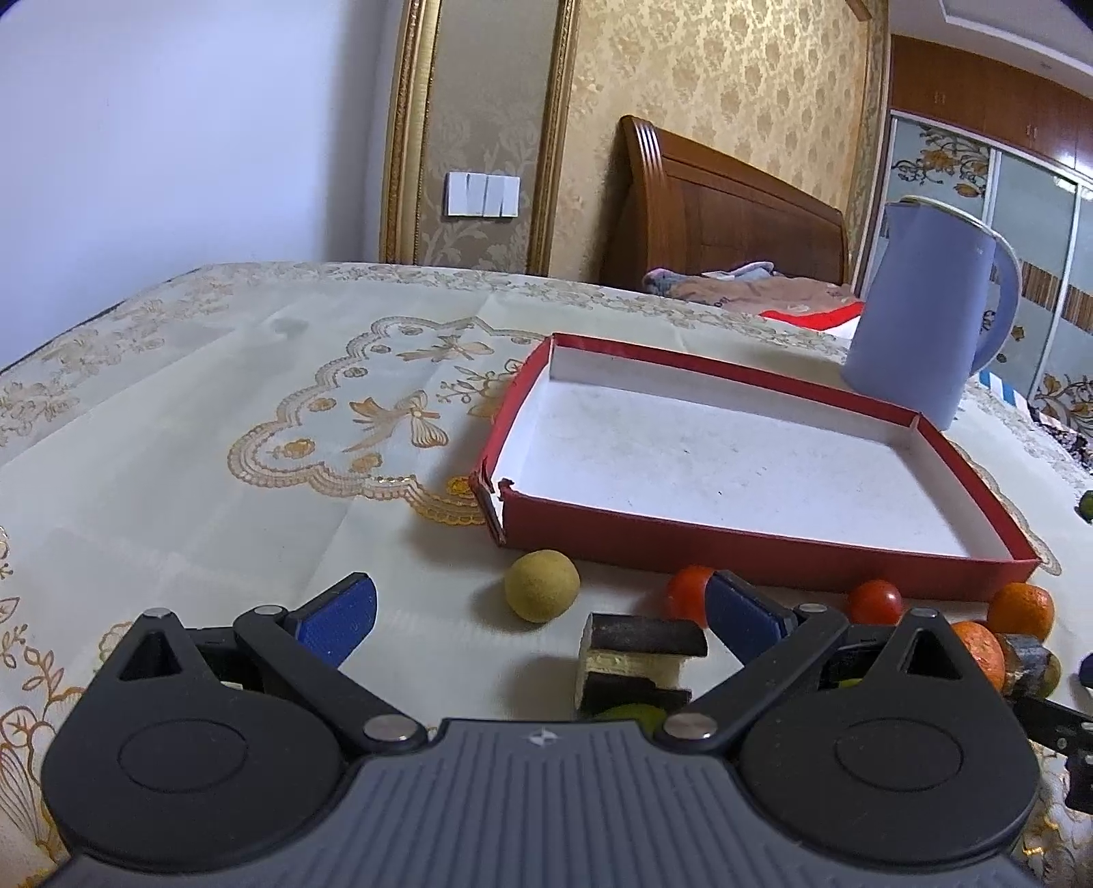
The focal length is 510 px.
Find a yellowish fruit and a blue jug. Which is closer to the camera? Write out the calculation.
Yellowish fruit: at (540, 580), depth: about 17.7 cm
Blue jug: at (920, 337), depth: about 40.6 cm
Compare the depths: 17.7 < 40.6
Closer: yellowish fruit
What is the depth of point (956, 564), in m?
0.187
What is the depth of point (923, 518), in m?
0.270
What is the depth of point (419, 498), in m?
0.237
